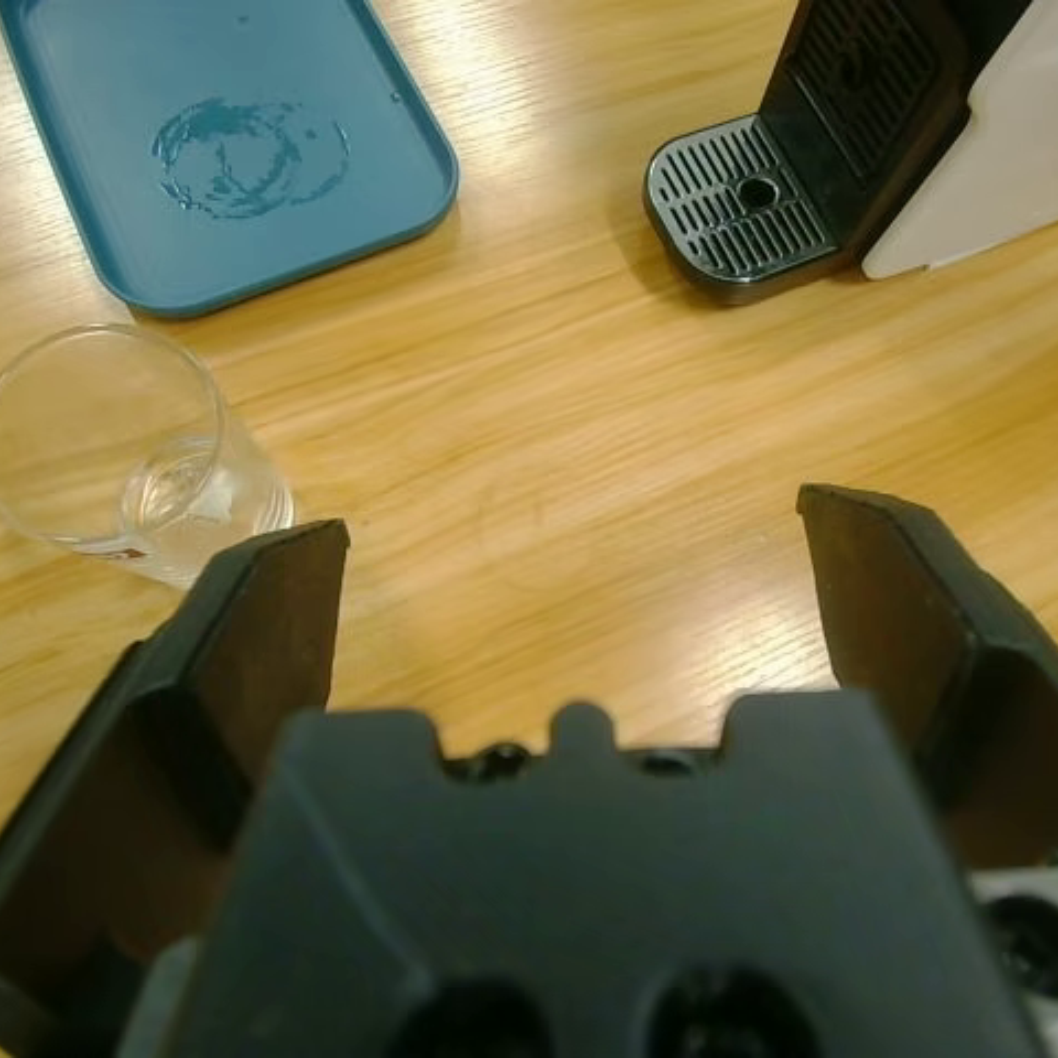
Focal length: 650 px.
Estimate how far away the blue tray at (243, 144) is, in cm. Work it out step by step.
Real size ≈ 17.1 cm
Opposite edges: (57, 171), (395, 52)
Apparent size = √((395 - 57)² + (171 - 52)²) = 358 px
Distance from the camera = focal length · real size / apparent size = 650 · 17.1 / 358 = 31.0 cm
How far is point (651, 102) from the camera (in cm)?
34.9
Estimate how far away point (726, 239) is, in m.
0.305
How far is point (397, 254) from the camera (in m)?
0.312
